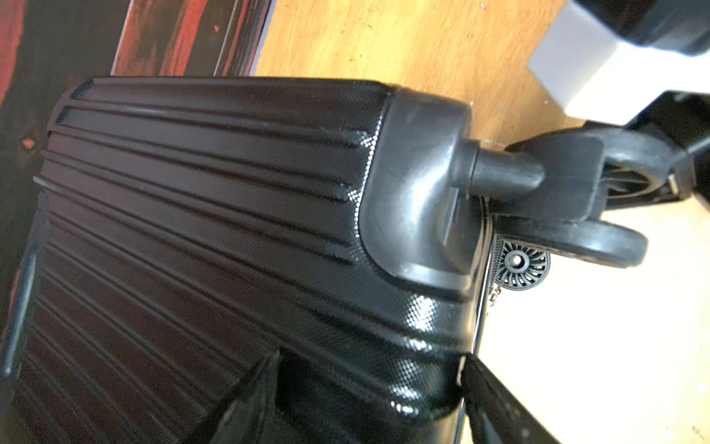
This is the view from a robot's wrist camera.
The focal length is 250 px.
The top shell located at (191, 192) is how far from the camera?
around 123 millimeters
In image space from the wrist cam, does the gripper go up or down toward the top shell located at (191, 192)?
up
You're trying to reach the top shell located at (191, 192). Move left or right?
left
